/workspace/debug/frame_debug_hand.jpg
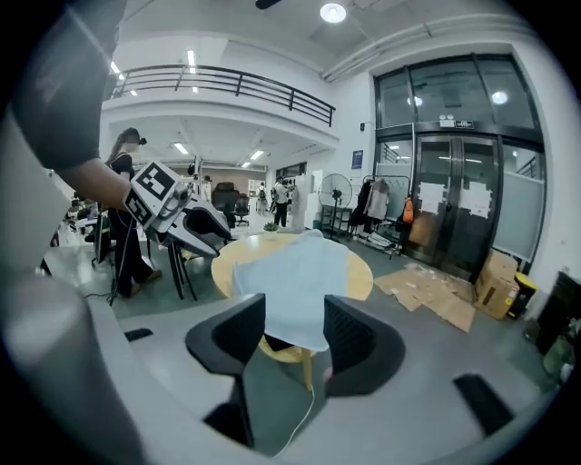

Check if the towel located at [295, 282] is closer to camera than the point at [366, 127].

yes

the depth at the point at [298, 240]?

roughly 0.7 metres

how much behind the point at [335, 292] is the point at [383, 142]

roughly 2.2 metres

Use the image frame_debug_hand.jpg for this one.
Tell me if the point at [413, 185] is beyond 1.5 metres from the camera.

yes

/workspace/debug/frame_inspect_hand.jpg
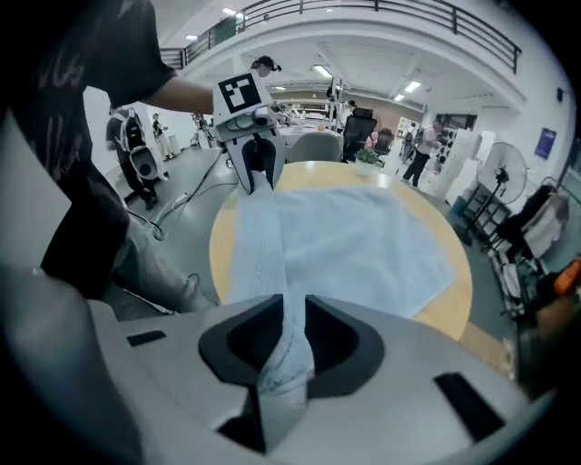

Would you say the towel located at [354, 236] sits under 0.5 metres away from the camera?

yes

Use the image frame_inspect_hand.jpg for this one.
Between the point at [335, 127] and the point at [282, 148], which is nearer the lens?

the point at [282, 148]

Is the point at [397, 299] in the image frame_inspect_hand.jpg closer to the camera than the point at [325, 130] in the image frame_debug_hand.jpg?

yes

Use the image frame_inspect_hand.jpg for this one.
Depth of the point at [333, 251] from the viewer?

roughly 0.2 metres

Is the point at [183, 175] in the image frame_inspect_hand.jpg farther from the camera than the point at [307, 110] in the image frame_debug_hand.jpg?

no

